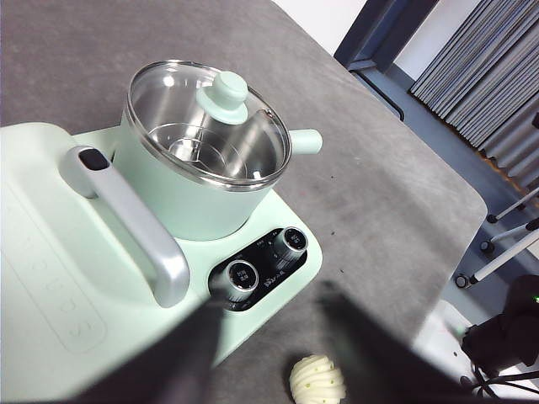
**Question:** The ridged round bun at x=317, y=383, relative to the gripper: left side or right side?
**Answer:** Right

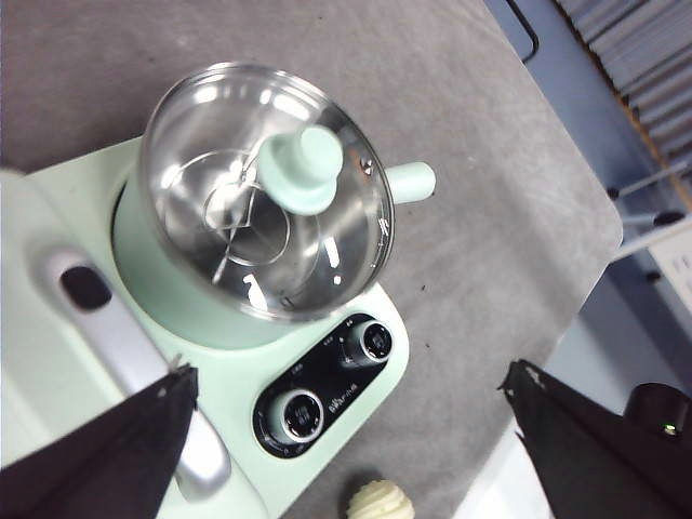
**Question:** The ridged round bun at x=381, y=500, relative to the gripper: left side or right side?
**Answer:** Right

